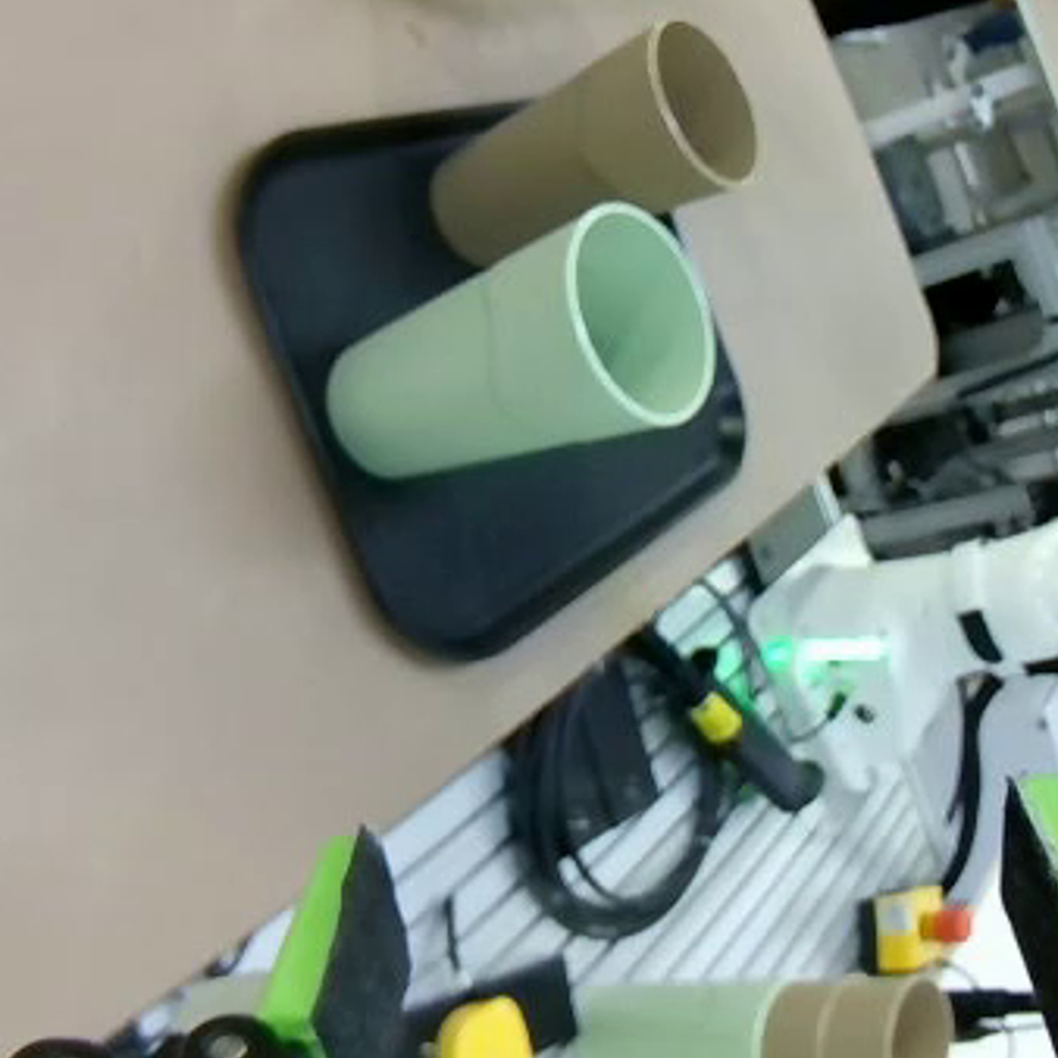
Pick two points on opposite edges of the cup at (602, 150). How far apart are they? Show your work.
Actual span ~ 16.8 cm
Endpoints: (442, 231), (736, 84)
Apparent span = sqrt((736 - 442)**2 + (231 - 84)**2) = 329 px
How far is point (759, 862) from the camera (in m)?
0.912
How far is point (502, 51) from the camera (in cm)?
66.5
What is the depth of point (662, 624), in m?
0.878
